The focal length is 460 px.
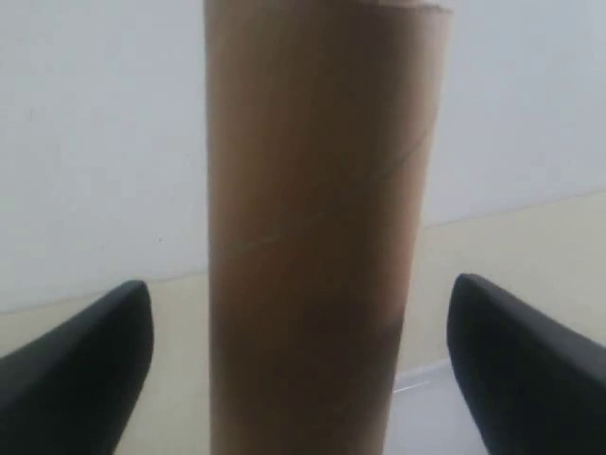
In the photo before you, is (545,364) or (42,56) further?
(42,56)

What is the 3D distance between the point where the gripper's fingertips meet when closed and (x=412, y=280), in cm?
41.2

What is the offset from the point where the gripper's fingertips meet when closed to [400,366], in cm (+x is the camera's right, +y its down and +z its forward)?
(7.9, 9.9, 26.3)

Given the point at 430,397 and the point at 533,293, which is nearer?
the point at 430,397

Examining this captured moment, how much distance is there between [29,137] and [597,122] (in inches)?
28.58

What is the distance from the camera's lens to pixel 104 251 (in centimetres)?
45.4

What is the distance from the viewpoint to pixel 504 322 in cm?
9.4

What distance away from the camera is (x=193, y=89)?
42.4 centimetres

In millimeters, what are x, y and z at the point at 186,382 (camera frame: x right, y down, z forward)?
(-88, 135, 360)

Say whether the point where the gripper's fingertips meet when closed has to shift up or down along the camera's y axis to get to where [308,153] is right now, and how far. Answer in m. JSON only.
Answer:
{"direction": "up", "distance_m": 0.043}

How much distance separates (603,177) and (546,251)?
270 millimetres

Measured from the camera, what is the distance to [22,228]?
1.356 ft

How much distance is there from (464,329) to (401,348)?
0.310 metres

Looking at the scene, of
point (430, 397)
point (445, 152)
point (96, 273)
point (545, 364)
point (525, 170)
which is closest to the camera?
point (545, 364)

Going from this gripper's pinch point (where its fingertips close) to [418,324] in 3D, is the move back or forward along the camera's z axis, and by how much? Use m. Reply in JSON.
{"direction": "forward", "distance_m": 0.317}

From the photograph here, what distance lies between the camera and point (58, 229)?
427 mm

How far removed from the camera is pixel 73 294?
460 mm

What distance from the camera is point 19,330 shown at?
412 mm

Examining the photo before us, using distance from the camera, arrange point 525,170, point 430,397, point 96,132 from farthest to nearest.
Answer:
point 525,170, point 96,132, point 430,397

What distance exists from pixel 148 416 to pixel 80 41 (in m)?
0.290

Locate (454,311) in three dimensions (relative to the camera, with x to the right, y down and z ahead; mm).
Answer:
(39, 27, 119)

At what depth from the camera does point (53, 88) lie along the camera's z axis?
1.242 feet

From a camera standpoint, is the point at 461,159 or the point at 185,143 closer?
the point at 185,143

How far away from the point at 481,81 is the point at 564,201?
0.306 m

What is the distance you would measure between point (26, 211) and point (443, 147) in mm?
460

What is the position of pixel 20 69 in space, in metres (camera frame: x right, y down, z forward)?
(-0.218, -0.106, 0.365)

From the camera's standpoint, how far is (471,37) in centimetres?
53.0
